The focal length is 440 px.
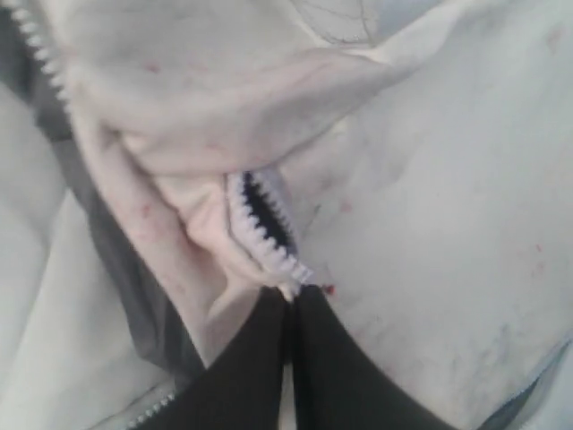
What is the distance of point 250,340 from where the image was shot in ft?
0.282

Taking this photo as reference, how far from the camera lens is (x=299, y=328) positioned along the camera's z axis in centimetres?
9.7

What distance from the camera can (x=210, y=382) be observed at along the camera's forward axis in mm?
72

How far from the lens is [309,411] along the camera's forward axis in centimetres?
7.8

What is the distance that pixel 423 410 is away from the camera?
0.217 ft

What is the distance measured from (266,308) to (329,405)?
0.035 m

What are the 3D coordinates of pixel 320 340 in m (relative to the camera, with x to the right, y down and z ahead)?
(0.007, 0.029, 0.087)

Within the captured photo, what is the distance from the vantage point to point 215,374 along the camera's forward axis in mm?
74

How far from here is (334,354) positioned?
82mm

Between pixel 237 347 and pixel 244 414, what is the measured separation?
0.071 ft

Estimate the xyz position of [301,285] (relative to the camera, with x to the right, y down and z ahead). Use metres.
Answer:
(0.004, 0.023, 0.114)

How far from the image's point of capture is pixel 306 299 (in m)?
0.104

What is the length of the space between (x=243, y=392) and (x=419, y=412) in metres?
0.026
